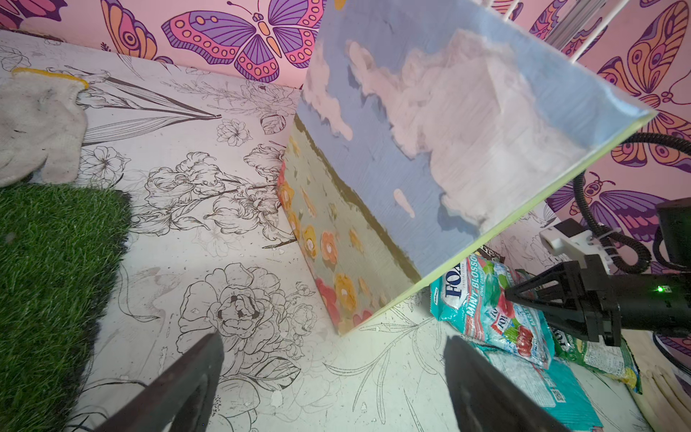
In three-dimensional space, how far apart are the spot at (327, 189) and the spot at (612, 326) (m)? Best guess: 0.342 metres.
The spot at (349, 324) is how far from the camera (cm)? It's 25.1 centimetres away.
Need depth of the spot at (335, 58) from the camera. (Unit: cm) 18.9 centimetres or so.
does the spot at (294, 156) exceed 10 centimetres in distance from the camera yes
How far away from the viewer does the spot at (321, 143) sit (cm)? About 23.2 centimetres from the camera.
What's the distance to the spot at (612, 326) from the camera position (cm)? 26.5 centimetres from the camera.
